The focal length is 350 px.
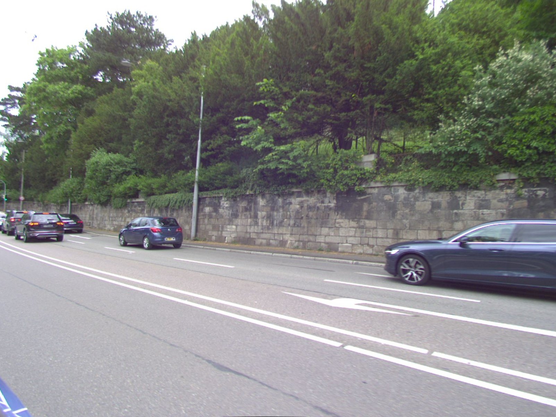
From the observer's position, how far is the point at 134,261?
36.1 feet

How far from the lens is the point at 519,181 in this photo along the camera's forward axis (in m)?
9.49

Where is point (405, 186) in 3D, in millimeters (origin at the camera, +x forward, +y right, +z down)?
(11470, 4170, -702)

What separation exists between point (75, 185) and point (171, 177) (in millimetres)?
18739

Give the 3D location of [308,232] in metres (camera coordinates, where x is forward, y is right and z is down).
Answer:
(13.81, 1.21, 0.95)

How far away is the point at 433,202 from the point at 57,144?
4839 centimetres

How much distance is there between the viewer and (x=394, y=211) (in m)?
11.6

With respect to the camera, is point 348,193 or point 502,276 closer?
point 502,276

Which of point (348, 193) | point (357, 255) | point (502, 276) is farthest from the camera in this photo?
point (348, 193)

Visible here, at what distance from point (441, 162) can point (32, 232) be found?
1940 centimetres

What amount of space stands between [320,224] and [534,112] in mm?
7247

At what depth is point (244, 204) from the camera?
16354 mm

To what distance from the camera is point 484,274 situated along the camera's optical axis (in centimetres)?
668

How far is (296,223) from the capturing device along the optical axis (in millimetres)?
14183

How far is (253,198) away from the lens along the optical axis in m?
15.9

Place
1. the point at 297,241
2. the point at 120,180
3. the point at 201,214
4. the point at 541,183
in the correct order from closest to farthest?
the point at 541,183 → the point at 297,241 → the point at 201,214 → the point at 120,180

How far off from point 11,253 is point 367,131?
14587 mm

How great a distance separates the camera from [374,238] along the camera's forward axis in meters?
12.0

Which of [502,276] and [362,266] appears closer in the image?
[502,276]

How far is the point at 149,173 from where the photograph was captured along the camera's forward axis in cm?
2575

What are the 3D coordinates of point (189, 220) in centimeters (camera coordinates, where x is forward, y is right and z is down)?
(1924, -493, 63)

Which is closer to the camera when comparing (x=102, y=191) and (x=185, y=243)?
(x=185, y=243)

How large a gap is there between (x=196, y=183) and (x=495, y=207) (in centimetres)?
1361
